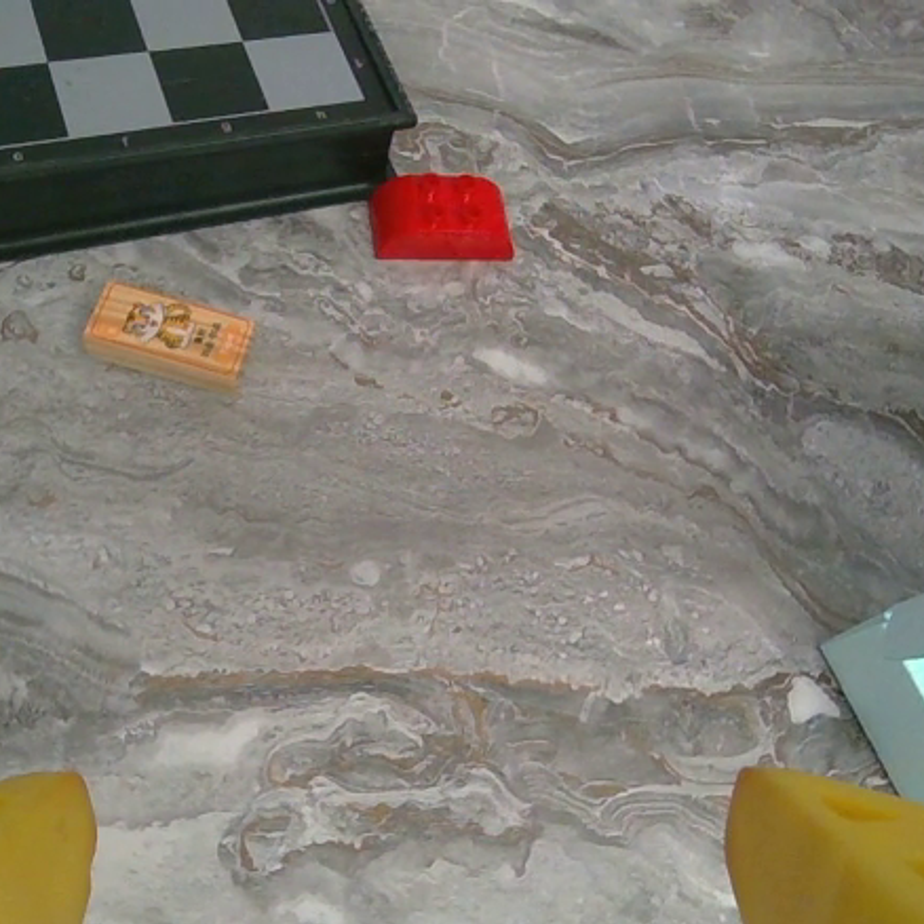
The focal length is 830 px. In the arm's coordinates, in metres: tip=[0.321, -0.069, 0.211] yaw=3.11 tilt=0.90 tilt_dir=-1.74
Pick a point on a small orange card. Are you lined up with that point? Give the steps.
Small orange card: at (165, 334)
Going straight down, the gripper lands at: (306, 870)
Offset right in the picture ≈ -0.065 m
Offset up in the picture ≈ 0.188 m
Picture right, in the arm's axes = (cos(yaw), sin(yaw)) = (cos(3.11), sin(3.11)) = (-1.000, 0.032)
Picture up, in the arm's axes = (-sin(yaw), cos(yaw)) = (-0.032, -1.000)
Move = offset right × picture right + offset up × picture up = -0.065 × (-1.000, 0.032) + 0.188 × (-0.032, -1.000) = (0.059, -0.190) m
Target = tip + move = (0.321, -0.069) + (0.059, -0.190) = (0.380, -0.259) m
Distance to move = √(0.059² + (-0.190)²) = 0.199 m
Lined up (within 0.02 m)? 0.199 ≥ 0.02, so no
